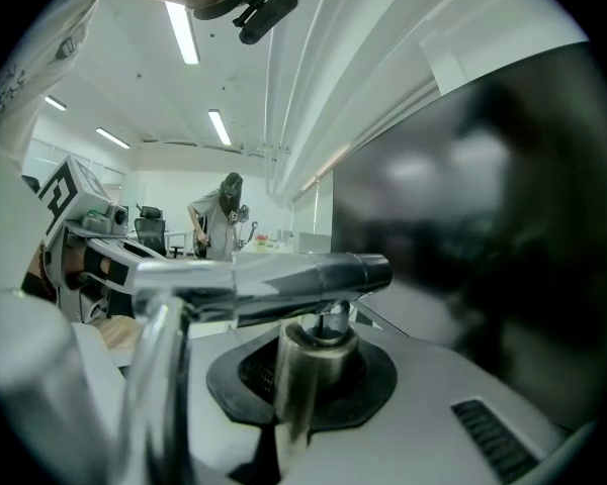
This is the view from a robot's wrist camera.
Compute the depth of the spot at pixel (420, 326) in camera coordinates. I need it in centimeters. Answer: Roughly 16.6 cm
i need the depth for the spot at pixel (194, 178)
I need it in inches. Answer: Roughly 146.4 in
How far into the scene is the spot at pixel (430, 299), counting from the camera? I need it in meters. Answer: Roughly 0.158 m
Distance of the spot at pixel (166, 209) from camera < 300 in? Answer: Yes
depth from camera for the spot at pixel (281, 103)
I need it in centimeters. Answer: Roughly 216.1 cm
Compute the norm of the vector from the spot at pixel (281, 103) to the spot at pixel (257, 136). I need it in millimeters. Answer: Roughly 1537 mm
